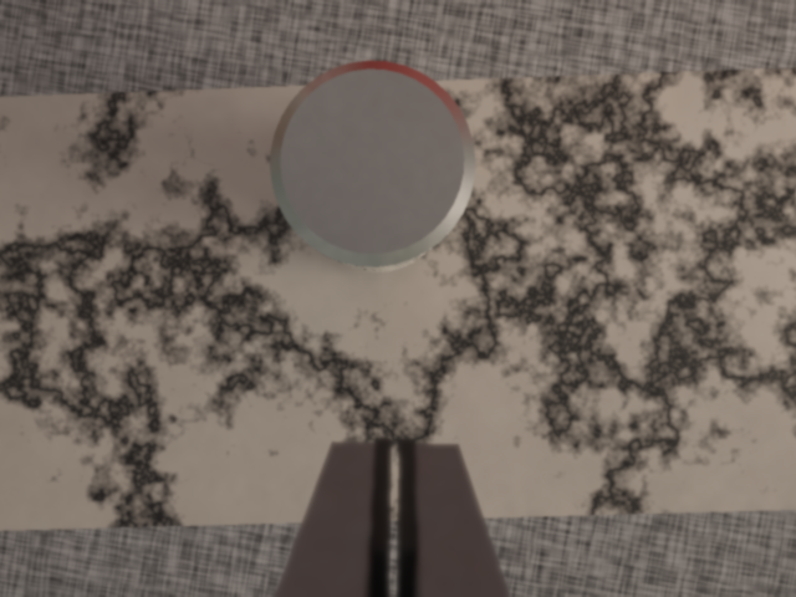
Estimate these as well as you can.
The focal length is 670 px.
* **Image vertical correction to aim the fingers at the surface at 276,576:** down
* **depth of the can:** 21.0 cm
* **fingertips to the surface at 276,576 along approach axis:** 14.7 cm
* **forward end effector travel left to the surface at 203,463:** 17.5 cm
* **L/R of the surface at 276,576 w.r.t. gripper:** left
* **required lateral move for the surface at 203,463:** left
